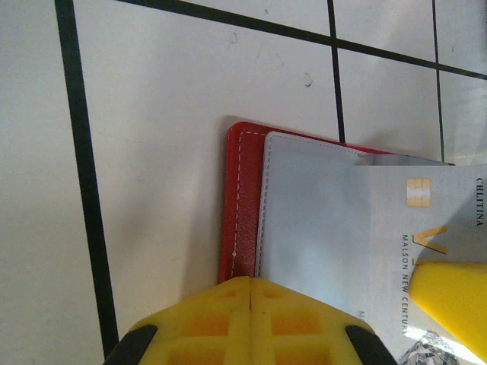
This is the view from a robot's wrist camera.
(1) To drag the pale grey-white credit card at [396, 251] toward the centre of the photo, which way should it be pulled, left or right? Return JSON.
Solution: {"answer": "left"}
(2) To tap the pale grey-white credit card at [396, 251] on the edge nearest to the gripper, which edge should the gripper aim for, left or right as seen by the camera? Return JSON.
Solution: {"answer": "left"}
